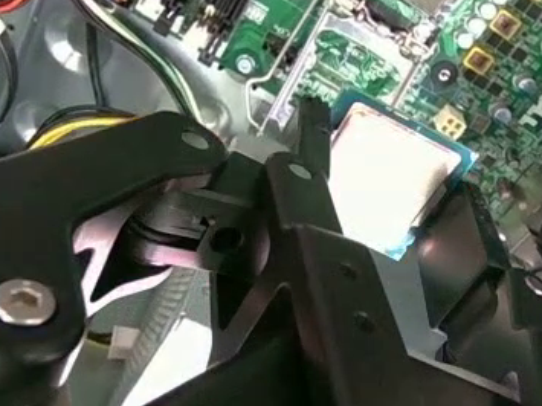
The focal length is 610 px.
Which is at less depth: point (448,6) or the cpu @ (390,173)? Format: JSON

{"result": "cpu @ (390,173)"}

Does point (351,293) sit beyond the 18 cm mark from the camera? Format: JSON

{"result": false}

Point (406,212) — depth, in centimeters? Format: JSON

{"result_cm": 15.4}

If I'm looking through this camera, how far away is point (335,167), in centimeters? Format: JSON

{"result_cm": 14.8}

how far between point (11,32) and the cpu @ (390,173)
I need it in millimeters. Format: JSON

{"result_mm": 209}

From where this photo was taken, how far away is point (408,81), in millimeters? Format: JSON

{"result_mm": 266}

